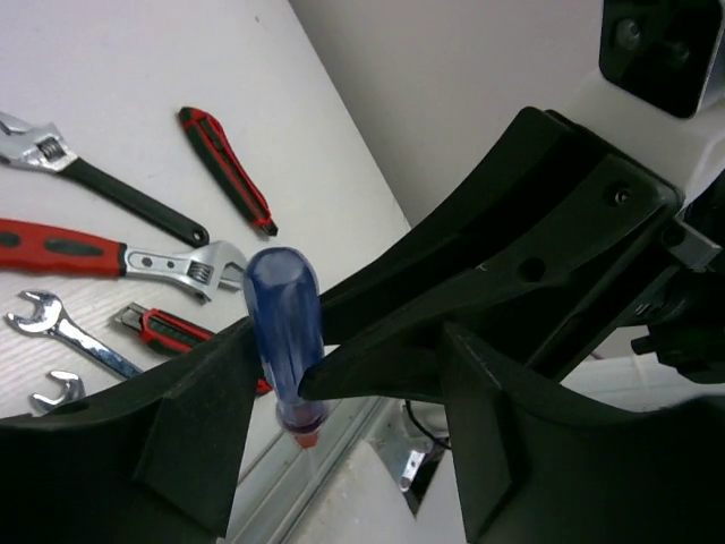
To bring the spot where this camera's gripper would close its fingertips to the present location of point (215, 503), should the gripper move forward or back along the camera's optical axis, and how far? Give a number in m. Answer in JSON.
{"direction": "back", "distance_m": 0.043}

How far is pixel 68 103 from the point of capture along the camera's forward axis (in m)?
0.373

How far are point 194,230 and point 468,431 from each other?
1.245 ft

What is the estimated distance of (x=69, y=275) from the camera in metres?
0.333

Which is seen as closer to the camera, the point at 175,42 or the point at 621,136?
the point at 621,136

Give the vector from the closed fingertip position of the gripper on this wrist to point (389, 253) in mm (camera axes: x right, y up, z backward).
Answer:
(14, 25, -6)

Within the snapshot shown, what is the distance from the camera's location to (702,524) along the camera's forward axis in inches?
1.49

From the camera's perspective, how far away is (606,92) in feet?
0.499

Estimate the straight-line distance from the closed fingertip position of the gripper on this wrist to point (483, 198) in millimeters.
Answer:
64

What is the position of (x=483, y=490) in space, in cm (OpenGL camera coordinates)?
(2.5, -4.5, -9.4)

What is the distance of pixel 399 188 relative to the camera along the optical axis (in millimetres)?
815

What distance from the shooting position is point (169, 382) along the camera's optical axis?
0.293ft

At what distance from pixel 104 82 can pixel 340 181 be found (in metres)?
0.320

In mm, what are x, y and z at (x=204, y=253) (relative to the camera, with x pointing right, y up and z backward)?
(-152, 23, -418)

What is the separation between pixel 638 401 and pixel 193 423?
1.515 feet

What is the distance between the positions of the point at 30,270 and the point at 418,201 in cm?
61.5

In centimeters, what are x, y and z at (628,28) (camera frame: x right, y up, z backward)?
(8.4, 7.9, -14.0)

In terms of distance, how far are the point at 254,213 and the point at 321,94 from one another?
0.985ft

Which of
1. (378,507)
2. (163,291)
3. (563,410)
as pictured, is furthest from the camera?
(378,507)

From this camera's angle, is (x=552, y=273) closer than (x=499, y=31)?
Yes

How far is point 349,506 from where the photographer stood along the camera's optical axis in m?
0.461

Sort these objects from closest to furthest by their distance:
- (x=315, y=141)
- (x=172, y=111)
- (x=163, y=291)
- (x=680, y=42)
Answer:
(x=680, y=42), (x=163, y=291), (x=172, y=111), (x=315, y=141)

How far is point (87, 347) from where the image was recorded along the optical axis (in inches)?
12.85

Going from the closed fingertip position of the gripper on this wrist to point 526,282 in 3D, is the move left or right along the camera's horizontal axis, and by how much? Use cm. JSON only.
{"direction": "right", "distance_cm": 5.6}

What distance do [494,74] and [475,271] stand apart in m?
0.620

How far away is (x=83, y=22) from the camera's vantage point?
40.8 cm

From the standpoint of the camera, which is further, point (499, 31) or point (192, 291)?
point (499, 31)
